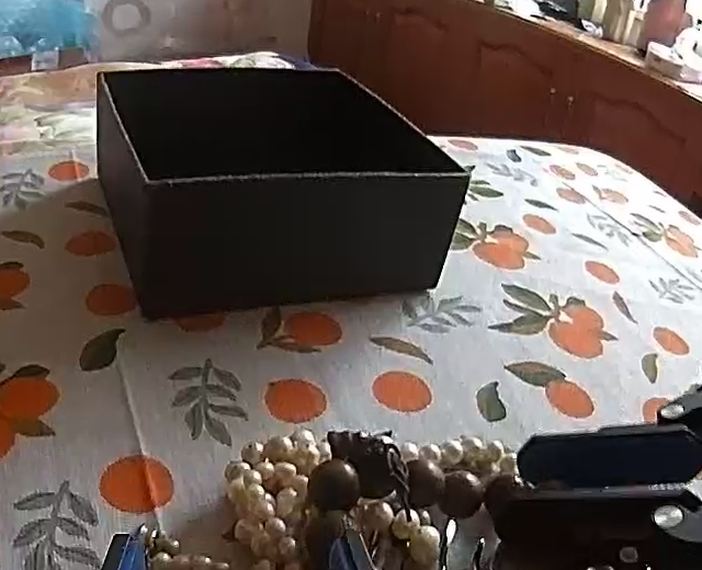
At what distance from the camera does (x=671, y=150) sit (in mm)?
1314

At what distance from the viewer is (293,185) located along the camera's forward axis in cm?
23.0

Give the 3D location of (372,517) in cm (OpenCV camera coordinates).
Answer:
(0.6, 5.7, 15.9)

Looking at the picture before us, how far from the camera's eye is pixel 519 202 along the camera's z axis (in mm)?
397

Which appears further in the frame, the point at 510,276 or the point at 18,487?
the point at 510,276

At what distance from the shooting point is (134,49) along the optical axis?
78.64 inches

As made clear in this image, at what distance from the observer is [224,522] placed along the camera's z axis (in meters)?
0.17

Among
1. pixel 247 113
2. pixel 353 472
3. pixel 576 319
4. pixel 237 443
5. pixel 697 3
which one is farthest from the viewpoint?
pixel 697 3

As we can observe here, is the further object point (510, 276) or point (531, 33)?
point (531, 33)

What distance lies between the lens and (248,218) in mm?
230

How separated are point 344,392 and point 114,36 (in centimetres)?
204.5

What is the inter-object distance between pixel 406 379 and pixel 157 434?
0.09 m

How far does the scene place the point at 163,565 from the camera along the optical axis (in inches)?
5.98

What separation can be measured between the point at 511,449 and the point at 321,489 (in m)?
0.09

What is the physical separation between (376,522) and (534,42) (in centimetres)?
162.2

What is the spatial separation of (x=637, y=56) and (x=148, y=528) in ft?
5.37

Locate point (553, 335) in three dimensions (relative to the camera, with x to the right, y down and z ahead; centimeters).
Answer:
(8.9, 2.0, 28.6)

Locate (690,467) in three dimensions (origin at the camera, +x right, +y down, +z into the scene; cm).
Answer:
(9.8, 4.7, 16.9)

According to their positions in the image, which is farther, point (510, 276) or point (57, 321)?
point (510, 276)

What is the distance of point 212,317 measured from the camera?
0.25 meters

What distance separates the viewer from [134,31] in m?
1.97

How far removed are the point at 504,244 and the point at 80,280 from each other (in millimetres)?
209

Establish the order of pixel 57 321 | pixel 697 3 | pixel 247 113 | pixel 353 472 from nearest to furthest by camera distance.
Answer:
pixel 353 472 → pixel 57 321 → pixel 247 113 → pixel 697 3
